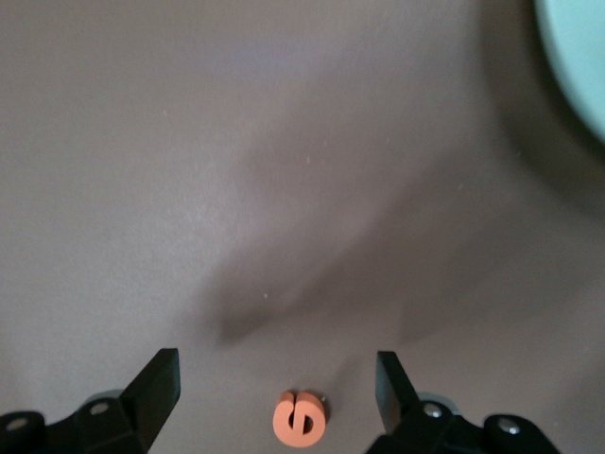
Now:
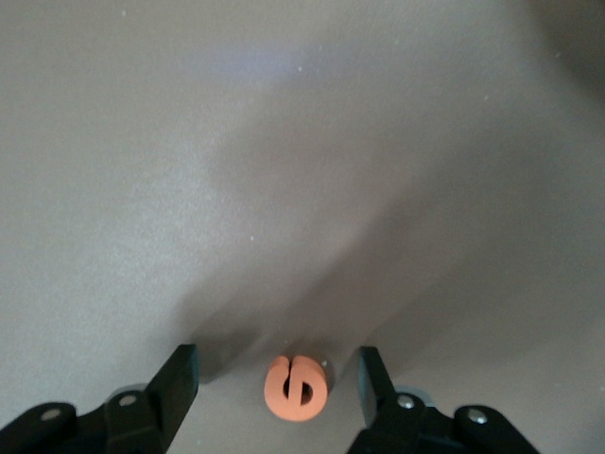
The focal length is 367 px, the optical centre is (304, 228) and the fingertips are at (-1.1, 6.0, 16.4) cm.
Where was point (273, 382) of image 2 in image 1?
[280, 415]
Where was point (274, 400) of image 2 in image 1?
[281, 429]
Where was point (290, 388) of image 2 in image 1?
[294, 420]
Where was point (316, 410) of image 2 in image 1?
[316, 437]
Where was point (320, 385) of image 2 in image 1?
[320, 417]
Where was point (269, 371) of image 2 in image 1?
[277, 405]
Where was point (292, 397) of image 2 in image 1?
[296, 427]
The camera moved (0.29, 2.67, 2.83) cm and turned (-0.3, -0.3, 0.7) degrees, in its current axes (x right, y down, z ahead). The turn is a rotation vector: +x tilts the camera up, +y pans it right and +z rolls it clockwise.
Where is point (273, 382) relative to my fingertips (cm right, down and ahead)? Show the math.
Same point in image 1: (280, 415)
Lens distortion: small
With the camera's turn undone = (280, 415) rotated by (0.3, 0.3, -0.7) degrees = (284, 413)
Parallax in y = 413 - 382 = 31 px
Pixels from centre = 413 - 228 = 185 px
Depth = (focal length * move down - pixels from centre * move ahead) / parallax = (367 * 2.67 - 185 * 2.83) / 31 = (979.89 - 523.55) / 31 = 456.34 / 31 = 14.7 cm
Right of the camera = (x - centre x) * depth / focal length = (273 - 304) * 14.7 / 367 = -1.2 cm
Down from the camera = (y - centre y) * depth / focal length = (382 - 228) * 14.7 / 367 = 6.2 cm
From the fingertips = (right, down, depth) - fingertips = (-1.2, 6.2, 14.7) - (-1.1, 6.0, 16.4) = (-0.1, 0.2, -1.7) cm
Is that point where the fingertips would close? yes
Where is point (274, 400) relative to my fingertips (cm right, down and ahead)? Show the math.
Same point in image 1: (281, 429)
Lens distortion: small
With the camera's turn undone = (281, 429) rotated by (0.3, 0.3, -0.7) degrees = (285, 427)
Parallax in y = 427 - 400 = 27 px
Pixels from centre = 427 - 228 = 199 px
Depth = (focal length * move down - pixels from centre * move ahead) / parallax = (367 * 2.67 - 199 * 2.83) / 27 = (979.89 - 563.17) / 27 = 416.72 / 27 = 15.4 cm
Right of the camera = (x - centre x) * depth / focal length = (274 - 304) * 15.4 / 367 = -1.3 cm
Down from the camera = (y - centre y) * depth / focal length = (400 - 228) * 15.4 / 367 = 7.2 cm
From the fingertips = (right, down, depth) - fingertips = (-1.3, 7.2, 15.4) - (-1.1, 6.0, 16.4) = (-0.2, 1.2, -1.0) cm
Is that point where the fingertips would close? maybe
